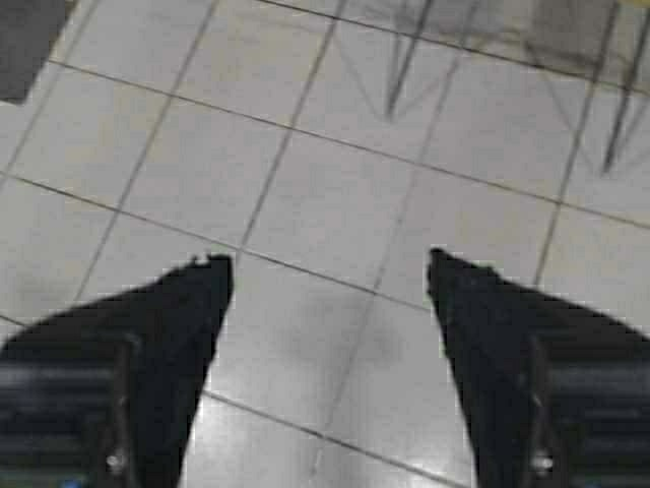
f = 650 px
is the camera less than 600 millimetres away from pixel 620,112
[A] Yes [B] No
B
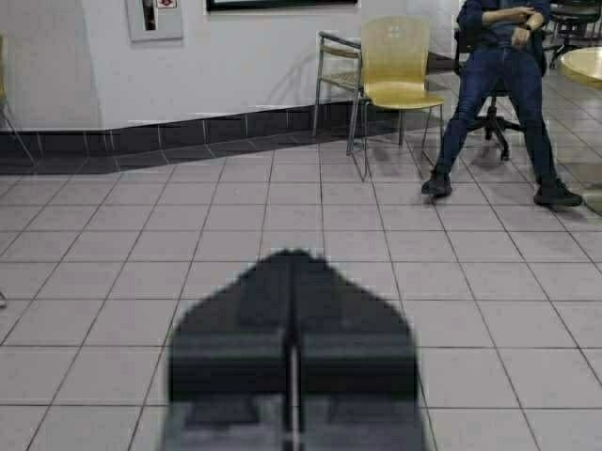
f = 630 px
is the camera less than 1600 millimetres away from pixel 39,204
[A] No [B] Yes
A
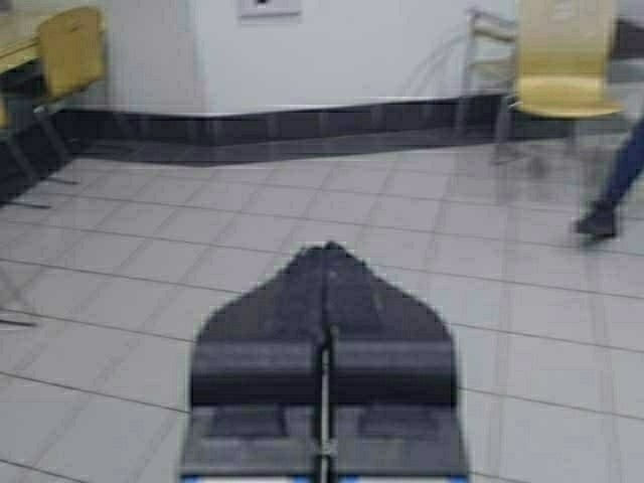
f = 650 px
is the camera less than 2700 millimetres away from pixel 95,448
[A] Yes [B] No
A
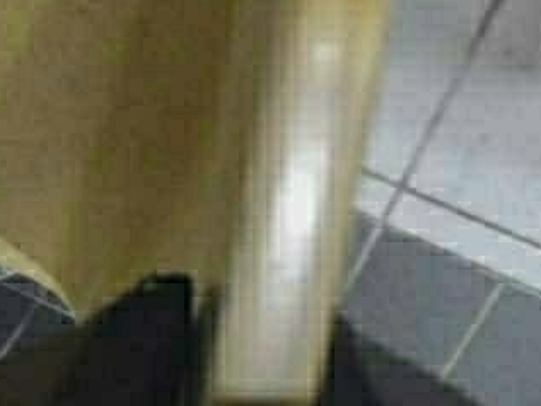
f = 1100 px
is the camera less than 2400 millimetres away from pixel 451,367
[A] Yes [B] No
A
